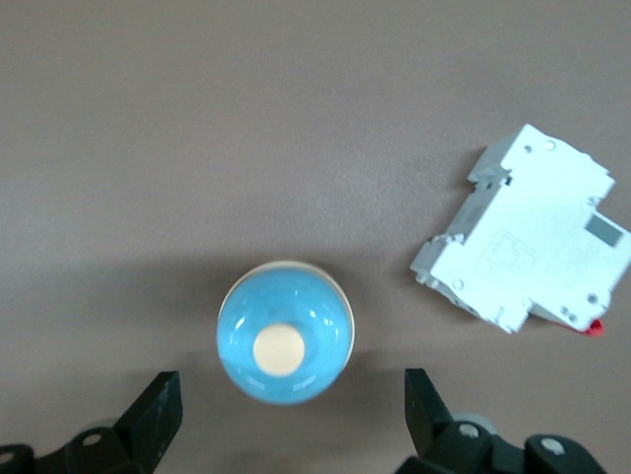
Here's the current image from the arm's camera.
**Question:** If the bell started tipping sideways toward the white circuit breaker, which side of the bell, left or right as the camera sees it, would need a brace?
**Answer:** right

**Question:** In the camera image, which way should you not move to go from the bell toward the white circuit breaker, left or right?
**Answer:** left

